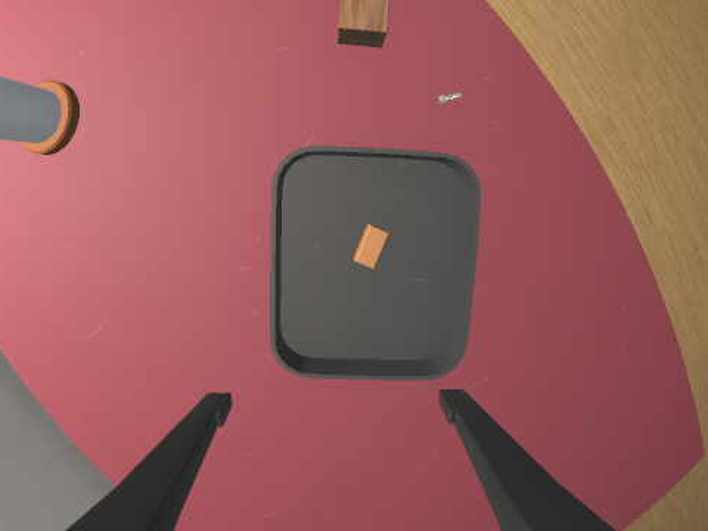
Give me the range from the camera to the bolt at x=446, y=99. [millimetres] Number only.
393
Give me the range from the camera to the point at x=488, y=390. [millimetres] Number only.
461
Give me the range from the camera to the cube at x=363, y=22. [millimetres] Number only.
342
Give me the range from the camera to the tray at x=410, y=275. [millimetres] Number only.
429
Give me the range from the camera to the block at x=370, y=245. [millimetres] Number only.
395
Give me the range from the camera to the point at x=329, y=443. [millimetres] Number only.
464
